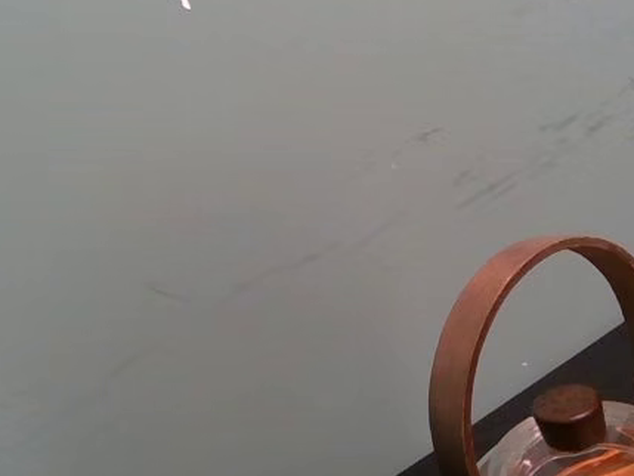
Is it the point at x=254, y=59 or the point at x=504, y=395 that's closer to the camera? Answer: The point at x=254, y=59
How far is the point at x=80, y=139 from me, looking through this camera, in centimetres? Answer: 36.2cm
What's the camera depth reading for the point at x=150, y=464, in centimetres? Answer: 39.2cm
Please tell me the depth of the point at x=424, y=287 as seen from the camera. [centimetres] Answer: 42.7cm
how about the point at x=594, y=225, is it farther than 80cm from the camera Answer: Nope
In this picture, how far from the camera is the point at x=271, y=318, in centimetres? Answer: 40.0cm
